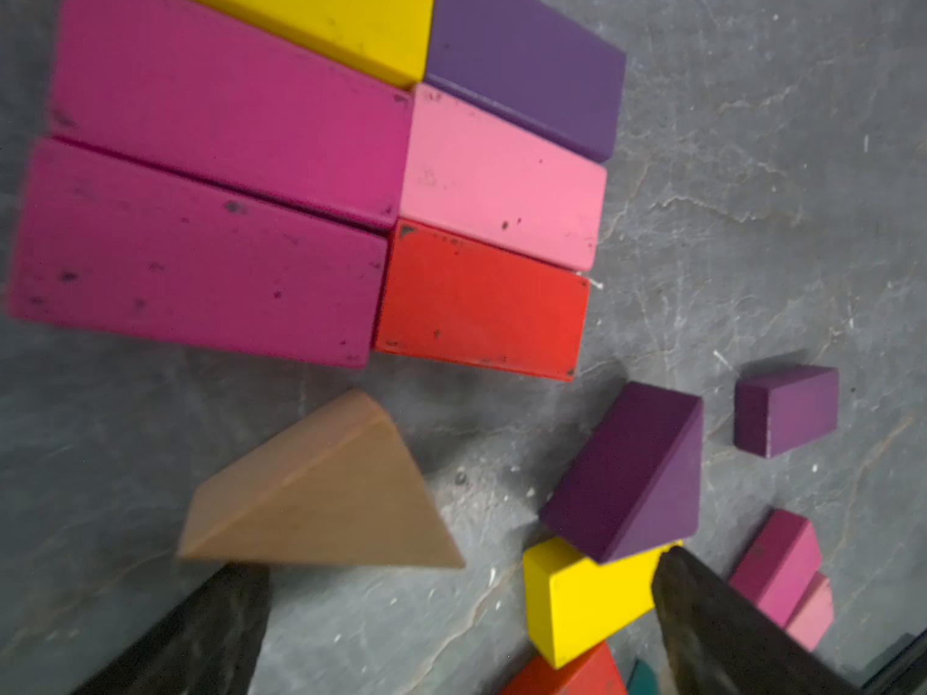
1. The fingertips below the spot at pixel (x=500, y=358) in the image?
Yes.
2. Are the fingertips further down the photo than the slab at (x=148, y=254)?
Yes.
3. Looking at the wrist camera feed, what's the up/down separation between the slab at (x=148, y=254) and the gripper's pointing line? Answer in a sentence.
Offset is 6.7 centimeters up.
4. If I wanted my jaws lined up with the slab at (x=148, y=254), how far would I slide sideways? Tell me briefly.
Roughly 5.6 centimeters to the left.
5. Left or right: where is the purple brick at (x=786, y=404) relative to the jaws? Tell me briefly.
Right for the purple brick at (x=786, y=404).
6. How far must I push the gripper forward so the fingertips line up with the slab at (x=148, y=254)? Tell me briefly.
0.9 centimeters from the fingertips.
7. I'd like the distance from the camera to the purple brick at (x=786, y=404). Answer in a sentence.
The camera is 17.5 centimeters from the purple brick at (x=786, y=404).
